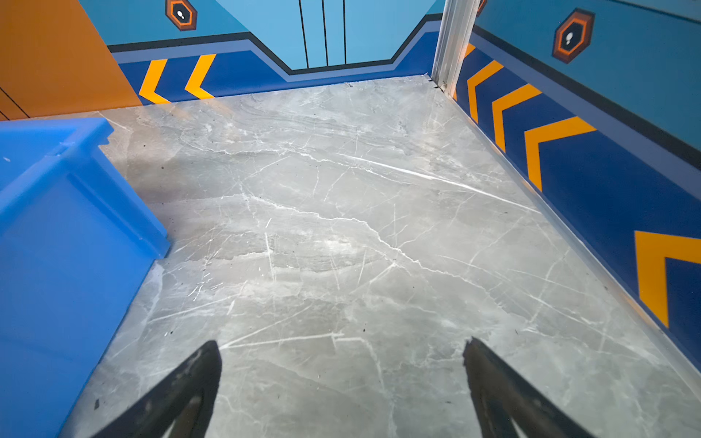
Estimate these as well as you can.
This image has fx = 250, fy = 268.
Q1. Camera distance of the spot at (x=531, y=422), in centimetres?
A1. It's roughly 6.2 centimetres from the lens.

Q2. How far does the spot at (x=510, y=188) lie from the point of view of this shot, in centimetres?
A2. The camera is 27.0 centimetres from the spot at (x=510, y=188).

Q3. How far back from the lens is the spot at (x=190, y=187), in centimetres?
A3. The camera is 29.3 centimetres from the spot at (x=190, y=187).

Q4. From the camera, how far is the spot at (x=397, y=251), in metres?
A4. 0.225 metres, roughly.

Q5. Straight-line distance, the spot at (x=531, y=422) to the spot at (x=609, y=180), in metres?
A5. It's about 0.300 metres.

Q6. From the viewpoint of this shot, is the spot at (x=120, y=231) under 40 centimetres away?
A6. yes

